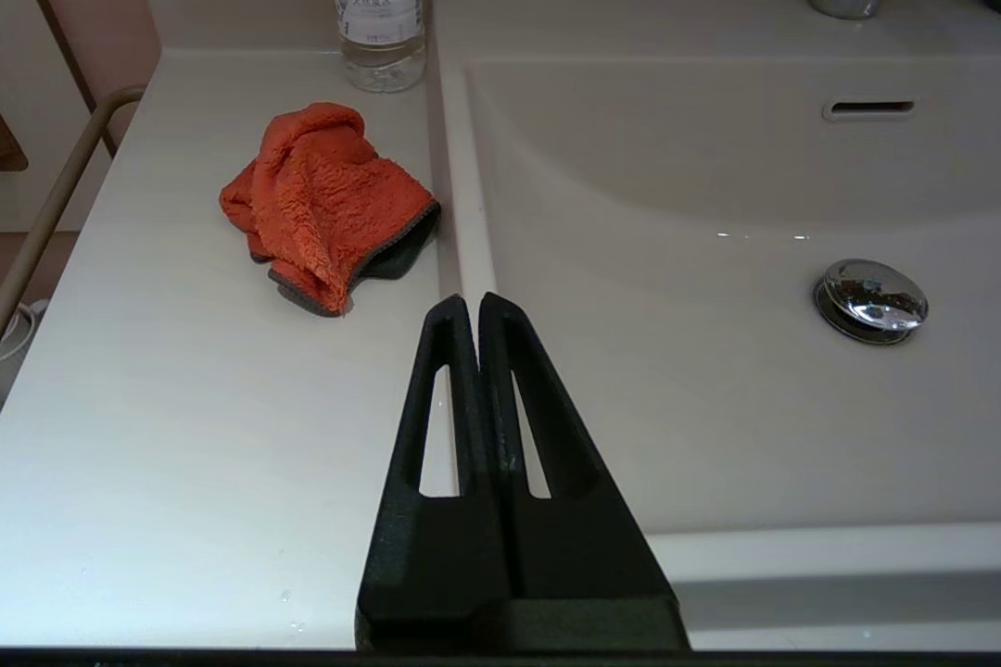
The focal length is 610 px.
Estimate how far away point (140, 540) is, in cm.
25.6
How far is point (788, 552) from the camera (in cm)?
20.2
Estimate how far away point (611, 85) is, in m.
0.417
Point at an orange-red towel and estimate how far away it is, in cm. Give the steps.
Position in the image: (327, 204)
Opposite edges: (261, 139), (388, 279)
Apparent size = sqrt((388 - 261)**2 + (279 - 139)**2) = 189 px
Real size ~ 10.2 cm
Distance from the camera = focal length * real size / apparent size = 610 * 10.2 / 189 = 32.9 cm
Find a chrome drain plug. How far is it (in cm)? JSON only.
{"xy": [871, 297], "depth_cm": 41.6}
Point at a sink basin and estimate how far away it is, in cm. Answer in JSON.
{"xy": [706, 407], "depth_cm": 36.2}
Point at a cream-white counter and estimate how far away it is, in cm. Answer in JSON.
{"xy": [178, 397], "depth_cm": 30.1}
